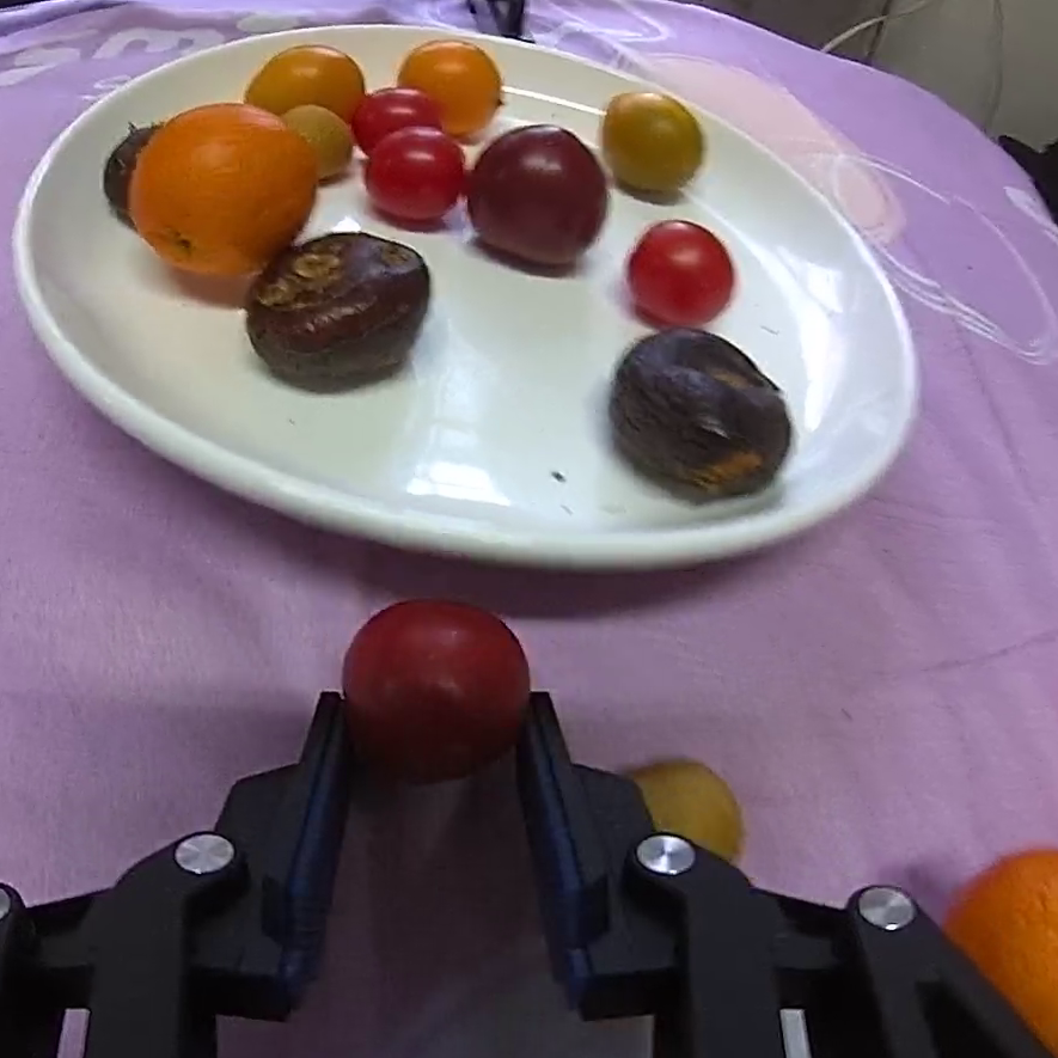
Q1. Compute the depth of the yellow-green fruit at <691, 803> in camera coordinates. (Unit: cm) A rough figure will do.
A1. That's 11 cm.

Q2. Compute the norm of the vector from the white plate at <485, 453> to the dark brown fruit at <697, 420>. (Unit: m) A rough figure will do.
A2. Approximately 0.05 m.

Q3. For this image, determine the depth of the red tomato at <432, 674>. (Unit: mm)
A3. 108 mm, roughly.

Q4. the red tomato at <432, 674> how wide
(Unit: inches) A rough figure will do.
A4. Maybe 1 in.

